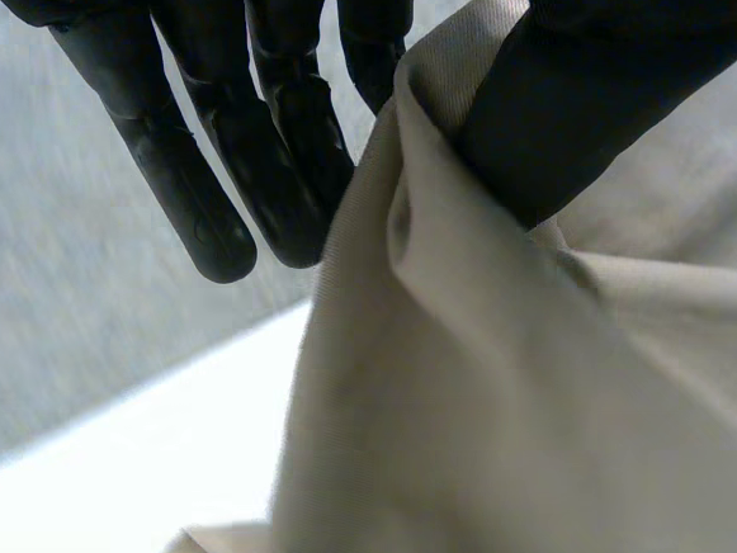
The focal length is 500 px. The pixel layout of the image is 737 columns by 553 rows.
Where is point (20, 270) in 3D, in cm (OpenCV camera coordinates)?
(-43.1, -0.7, 60.0)

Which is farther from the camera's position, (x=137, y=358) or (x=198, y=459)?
(x=137, y=358)

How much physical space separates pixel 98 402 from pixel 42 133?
1.163 feet

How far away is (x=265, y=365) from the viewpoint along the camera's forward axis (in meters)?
0.62

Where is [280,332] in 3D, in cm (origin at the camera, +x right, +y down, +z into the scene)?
(-12.3, 7.9, 69.7)

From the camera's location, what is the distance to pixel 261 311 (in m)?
0.74

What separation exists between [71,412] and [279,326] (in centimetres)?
29.8

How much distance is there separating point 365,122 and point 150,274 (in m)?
0.39

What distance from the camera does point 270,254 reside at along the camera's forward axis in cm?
73.1

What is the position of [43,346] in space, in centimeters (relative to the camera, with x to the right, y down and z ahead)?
(-41.8, 9.1, 62.6)

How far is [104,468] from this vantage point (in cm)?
52.4

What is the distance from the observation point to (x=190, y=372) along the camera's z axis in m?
0.68

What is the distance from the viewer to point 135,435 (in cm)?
56.9

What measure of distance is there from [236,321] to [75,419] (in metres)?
0.25

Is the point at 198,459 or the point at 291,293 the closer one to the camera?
the point at 198,459

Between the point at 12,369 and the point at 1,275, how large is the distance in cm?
12.1

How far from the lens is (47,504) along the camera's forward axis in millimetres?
493

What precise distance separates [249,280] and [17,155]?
32.4 centimetres

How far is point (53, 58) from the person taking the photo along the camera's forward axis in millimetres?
577

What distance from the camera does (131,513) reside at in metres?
0.45
